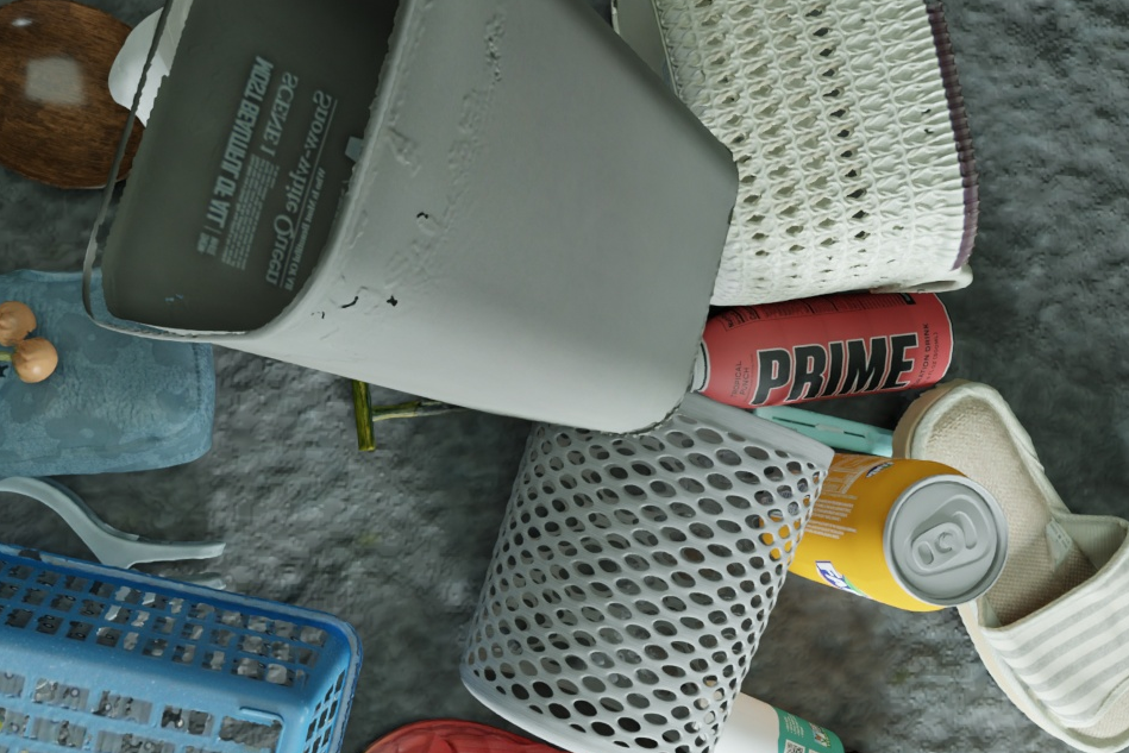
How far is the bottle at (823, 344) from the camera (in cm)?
65.2
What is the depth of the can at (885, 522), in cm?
61.6
